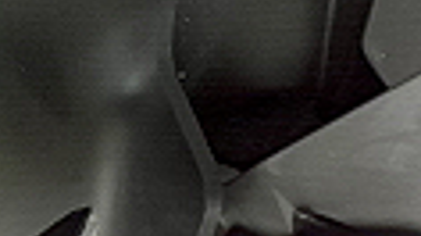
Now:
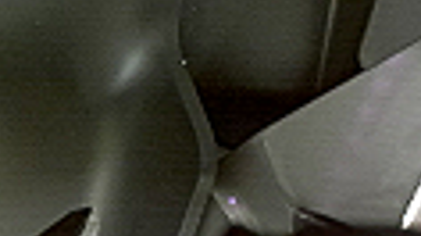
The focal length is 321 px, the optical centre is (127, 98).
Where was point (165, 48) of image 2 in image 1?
[160, 69]
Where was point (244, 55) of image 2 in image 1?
[242, 58]
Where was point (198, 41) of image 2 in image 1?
[193, 49]
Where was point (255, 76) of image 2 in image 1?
[255, 78]
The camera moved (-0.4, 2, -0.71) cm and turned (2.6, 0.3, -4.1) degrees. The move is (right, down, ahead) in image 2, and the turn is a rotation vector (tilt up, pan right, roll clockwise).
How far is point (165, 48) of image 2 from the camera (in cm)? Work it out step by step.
Same point in image 1: (160, 69)
Lens distortion: small
With the camera's turn undone = (160, 69) rotated by (-2.6, -0.3, 4.1) degrees = (160, 86)
Disparity in y = 86 - 48 = 38 px
Pixels from centre = 86 - 98 = -12 px
Depth = (focal length × move down - pixels from centre × move ahead) / disparity = (321 × 2 - (-12) × (-0.71)) / 38 = (642 - 8.52) / 38 = 633.48 / 38 = 16.7 cm
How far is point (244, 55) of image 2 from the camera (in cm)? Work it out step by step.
Same point in image 1: (242, 58)
Lens distortion: small
With the camera's turn undone = (242, 58) rotated by (-2.6, -0.3, 4.1) degrees = (242, 81)
Disparity in y = 81 - 55 = 26 px
Pixels from centre = 81 - 98 = -17 px
Depth = (focal length × move down - pixels from centre × move ahead) / disparity = (321 × 2 - (-17) × (-0.71)) / 26 = (642 - 12.07) / 26 = 629.93 / 26 = 24.2 cm
